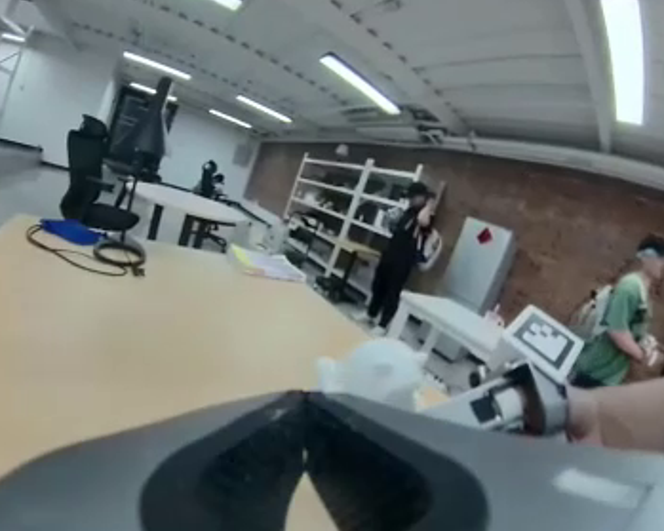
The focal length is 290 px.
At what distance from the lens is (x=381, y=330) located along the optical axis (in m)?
2.562

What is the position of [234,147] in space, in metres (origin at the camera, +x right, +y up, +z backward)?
(-1.692, 2.107, -4.689)

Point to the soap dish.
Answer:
(377, 372)

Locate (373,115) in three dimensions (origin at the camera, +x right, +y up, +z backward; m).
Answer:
(0.581, 1.969, -3.538)

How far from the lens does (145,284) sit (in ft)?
1.639

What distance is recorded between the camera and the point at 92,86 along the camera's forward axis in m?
3.158

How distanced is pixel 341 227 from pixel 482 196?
178.7cm

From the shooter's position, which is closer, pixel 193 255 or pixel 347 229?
pixel 193 255

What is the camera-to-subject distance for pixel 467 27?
1.530 metres

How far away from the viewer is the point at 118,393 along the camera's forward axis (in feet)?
0.809

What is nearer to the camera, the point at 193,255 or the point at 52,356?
the point at 52,356

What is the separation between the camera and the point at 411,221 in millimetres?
2398

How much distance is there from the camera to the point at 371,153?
415.7 cm

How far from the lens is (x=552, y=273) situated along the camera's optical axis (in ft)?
7.592

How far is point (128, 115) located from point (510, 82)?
5.716 meters

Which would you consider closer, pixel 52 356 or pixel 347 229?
pixel 52 356

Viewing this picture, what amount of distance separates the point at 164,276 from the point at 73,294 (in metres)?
0.215

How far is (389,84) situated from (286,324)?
119.30 inches
